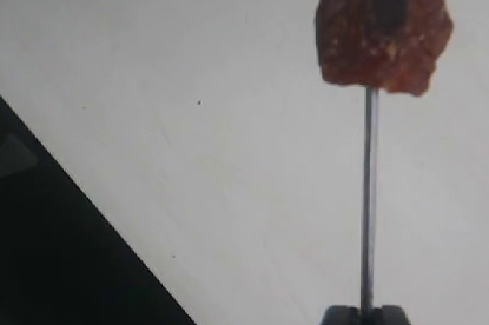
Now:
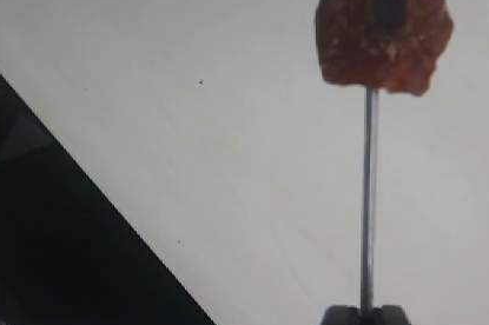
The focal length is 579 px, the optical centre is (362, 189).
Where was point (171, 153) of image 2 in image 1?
[168, 171]
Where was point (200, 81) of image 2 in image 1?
[200, 102]
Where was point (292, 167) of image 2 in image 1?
[288, 185]
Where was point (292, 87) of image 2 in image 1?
[289, 108]
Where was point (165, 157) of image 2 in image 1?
[162, 174]
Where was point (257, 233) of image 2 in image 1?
[252, 249]
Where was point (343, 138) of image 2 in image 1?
[337, 157]
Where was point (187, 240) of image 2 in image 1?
[182, 256]
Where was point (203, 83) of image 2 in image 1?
[202, 103]
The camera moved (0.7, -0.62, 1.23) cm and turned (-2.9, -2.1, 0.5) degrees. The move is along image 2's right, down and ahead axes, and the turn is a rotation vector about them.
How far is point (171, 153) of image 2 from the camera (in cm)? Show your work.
Match in image 1: (168, 171)
Lens distortion: small
Without the rotation = (168, 171) rotated by (2.9, 2.1, -0.5) degrees = (191, 144)
Shift in x = 191 − 171 = 20 px
Pixels from centre = 191 − 362 = -171 px
Depth = (focal length × move right − pixels from centre × move ahead) / shift = (579 × 0.7 − (-171) × 1.23) / 20 = (405.3 − (-210.33)) / 20 = 615.63 / 20 = 30.8 cm
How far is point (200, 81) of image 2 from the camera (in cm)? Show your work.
Match in image 1: (200, 102)
Lens distortion: small
Without the rotation = (200, 102) rotated by (2.9, 2.1, -0.5) degrees = (220, 74)
Shift in x = 220 − 200 = 20 px
Pixels from centre = 220 − 362 = -142 px
Depth = (focal length × move right − pixels from centre × move ahead) / shift = (579 × 0.7 − (-142) × 1.23) / 20 = (405.3 − (-174.66)) / 20 = 579.96 / 20 = 29.0 cm
